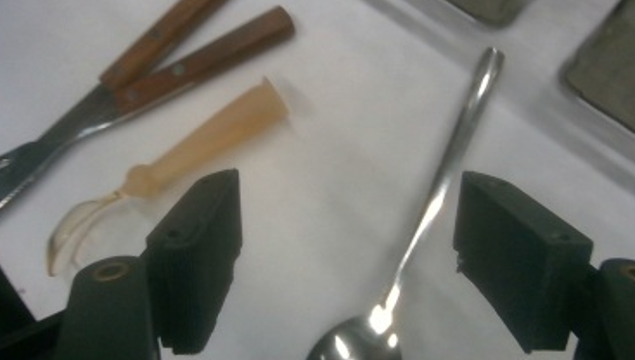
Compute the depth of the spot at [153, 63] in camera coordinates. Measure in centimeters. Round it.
19
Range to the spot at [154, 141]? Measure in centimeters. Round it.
19
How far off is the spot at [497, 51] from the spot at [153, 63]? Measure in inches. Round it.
7
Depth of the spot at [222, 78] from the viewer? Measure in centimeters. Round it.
19
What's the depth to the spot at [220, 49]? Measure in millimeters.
184
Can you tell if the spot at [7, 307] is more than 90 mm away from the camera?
yes
